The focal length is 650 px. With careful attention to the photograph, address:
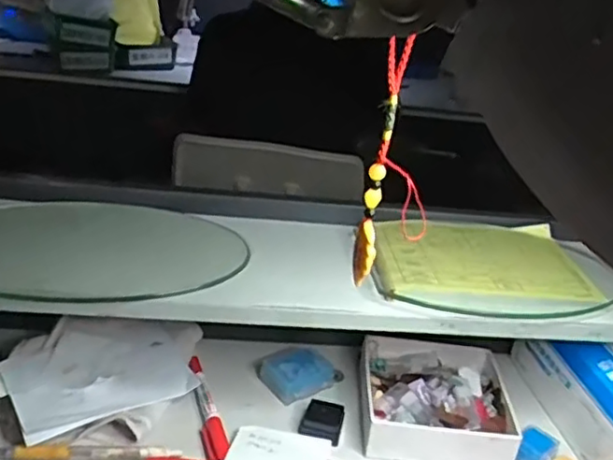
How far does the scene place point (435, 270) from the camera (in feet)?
1.742

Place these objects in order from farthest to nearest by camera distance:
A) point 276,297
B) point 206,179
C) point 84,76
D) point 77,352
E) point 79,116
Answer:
point 79,116 → point 84,76 → point 206,179 → point 77,352 → point 276,297

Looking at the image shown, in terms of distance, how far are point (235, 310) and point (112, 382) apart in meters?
0.163

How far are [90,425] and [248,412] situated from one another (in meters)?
0.139

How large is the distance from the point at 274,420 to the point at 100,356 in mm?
166

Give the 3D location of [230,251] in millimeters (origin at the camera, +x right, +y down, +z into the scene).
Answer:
(-64, 18, 545)

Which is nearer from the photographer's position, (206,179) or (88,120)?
(206,179)

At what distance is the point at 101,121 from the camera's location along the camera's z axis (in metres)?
1.971

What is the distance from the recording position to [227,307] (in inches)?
18.61

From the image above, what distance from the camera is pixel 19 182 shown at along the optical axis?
22.69 inches

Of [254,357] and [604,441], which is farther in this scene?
[254,357]

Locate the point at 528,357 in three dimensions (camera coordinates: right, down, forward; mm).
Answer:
(222, 128, 648)

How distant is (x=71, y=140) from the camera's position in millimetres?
2020

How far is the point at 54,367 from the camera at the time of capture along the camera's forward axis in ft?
1.868

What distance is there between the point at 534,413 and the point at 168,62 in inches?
54.65

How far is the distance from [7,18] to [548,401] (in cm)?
184.5

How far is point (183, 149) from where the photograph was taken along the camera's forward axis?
128.4cm

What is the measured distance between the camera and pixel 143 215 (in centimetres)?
58.1

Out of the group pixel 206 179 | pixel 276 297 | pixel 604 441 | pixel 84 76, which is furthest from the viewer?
pixel 84 76

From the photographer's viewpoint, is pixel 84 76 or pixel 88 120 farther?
pixel 88 120

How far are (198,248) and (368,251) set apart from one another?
0.866ft

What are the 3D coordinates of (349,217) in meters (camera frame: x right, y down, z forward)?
(0.039, -0.011, 0.593)

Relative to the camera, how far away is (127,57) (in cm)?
165.9
